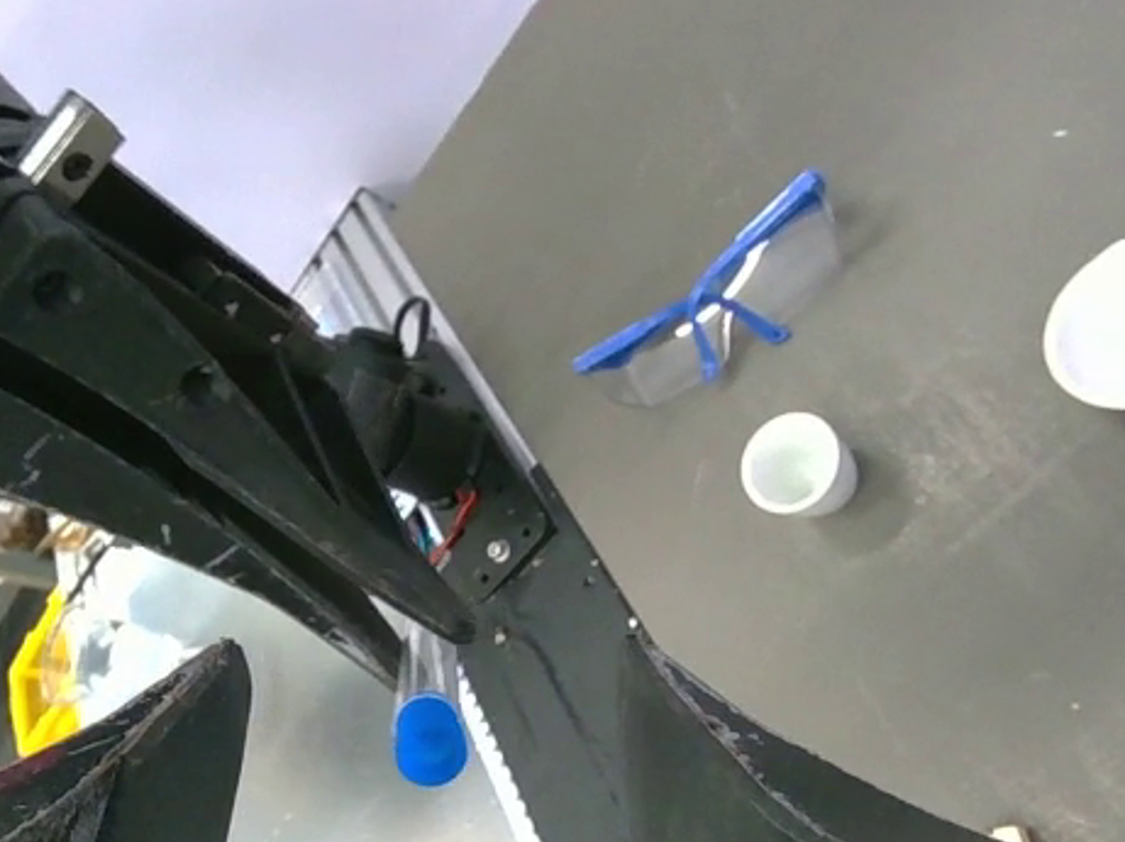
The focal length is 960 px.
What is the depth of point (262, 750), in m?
0.730
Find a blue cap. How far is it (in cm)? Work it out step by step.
Pixel: (425, 728)
Endpoints: (430, 694), (430, 787)
Size in pixels = 787 − 694 = 93 px
Physical size ≈ 1.6 cm
Depth = focal length × physical size ÷ size in pixels = 960 × 1.6 ÷ 93 = 16.5 cm
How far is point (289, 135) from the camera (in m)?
0.754
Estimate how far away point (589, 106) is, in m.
0.624
